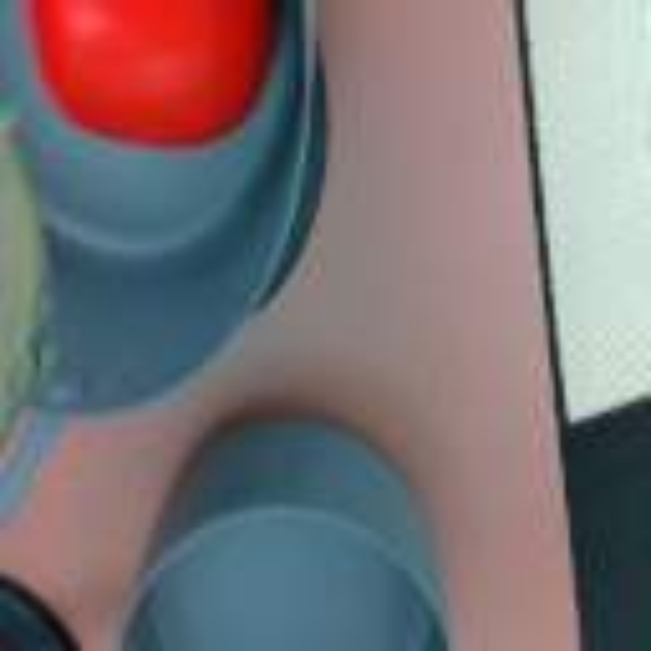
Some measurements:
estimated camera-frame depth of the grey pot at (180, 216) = 25.4 centimetres
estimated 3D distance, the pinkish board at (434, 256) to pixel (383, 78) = 5.7 centimetres
